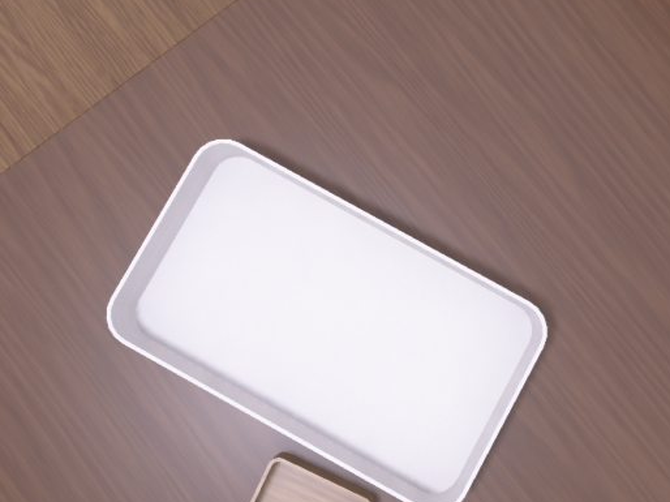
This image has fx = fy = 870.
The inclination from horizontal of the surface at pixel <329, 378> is 0°.
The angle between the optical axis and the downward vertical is 6°.
